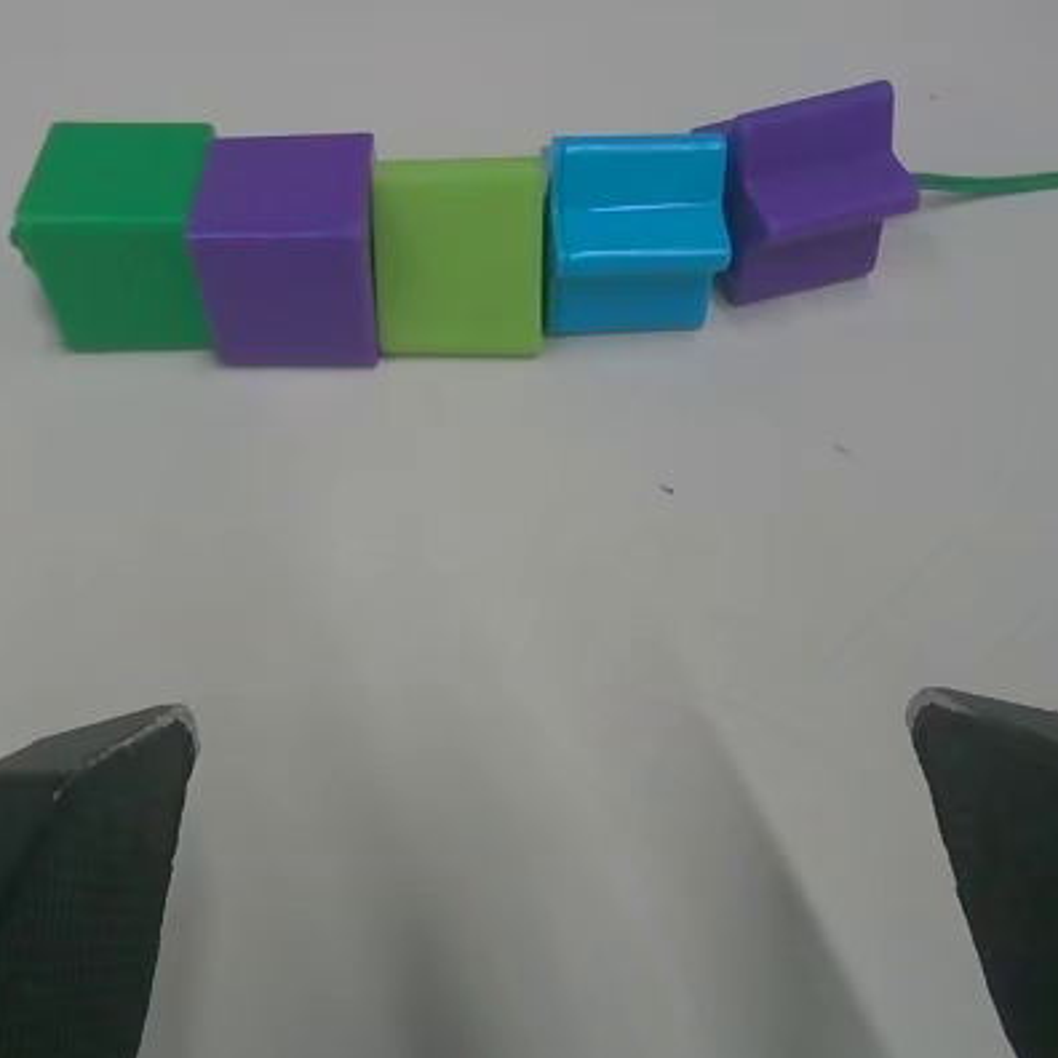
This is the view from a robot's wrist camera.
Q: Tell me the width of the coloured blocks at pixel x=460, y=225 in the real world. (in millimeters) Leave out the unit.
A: 29
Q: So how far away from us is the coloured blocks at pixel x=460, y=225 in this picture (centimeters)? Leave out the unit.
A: 18.0
